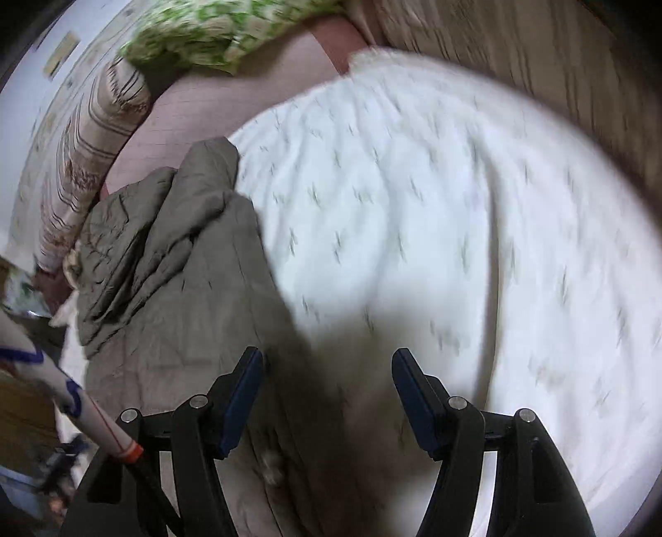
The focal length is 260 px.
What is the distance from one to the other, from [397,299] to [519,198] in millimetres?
146

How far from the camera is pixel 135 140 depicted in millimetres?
408

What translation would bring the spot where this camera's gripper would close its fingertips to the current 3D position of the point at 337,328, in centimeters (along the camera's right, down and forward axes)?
(0.6, -0.4, 6.0)

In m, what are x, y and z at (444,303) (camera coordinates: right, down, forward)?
(0.085, 0.014, 0.171)

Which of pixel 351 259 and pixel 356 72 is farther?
pixel 356 72

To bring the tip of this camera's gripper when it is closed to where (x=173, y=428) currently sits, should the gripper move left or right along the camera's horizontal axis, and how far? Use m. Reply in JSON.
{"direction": "left", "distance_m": 0.049}

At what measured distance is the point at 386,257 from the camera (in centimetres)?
20.9

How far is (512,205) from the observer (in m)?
0.167

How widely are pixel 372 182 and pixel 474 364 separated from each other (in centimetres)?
20.2

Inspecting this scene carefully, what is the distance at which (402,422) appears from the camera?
0.464 feet

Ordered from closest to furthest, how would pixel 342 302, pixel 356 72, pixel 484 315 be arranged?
pixel 484 315
pixel 342 302
pixel 356 72

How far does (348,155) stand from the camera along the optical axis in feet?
0.922

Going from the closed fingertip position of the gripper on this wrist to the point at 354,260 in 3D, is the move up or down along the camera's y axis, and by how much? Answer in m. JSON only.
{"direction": "up", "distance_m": 0.057}

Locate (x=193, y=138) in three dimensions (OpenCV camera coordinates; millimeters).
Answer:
(-292, -319, 429)

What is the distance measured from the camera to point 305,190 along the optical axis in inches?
10.43

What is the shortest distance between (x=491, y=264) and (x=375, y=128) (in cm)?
23.4

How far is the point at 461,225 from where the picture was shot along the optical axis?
19.1 cm

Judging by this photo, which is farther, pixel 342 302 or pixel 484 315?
pixel 342 302

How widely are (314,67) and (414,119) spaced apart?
0.300 metres

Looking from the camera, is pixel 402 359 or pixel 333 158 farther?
pixel 333 158

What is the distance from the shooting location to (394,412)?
0.146 meters

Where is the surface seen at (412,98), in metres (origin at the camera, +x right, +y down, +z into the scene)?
(0.127, -0.279, 0.289)

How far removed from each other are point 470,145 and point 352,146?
0.146 metres

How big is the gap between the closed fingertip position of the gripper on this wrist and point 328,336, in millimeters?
59

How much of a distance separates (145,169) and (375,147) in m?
0.526

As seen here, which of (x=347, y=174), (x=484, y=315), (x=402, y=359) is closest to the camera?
(x=402, y=359)

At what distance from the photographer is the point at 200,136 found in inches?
17.00
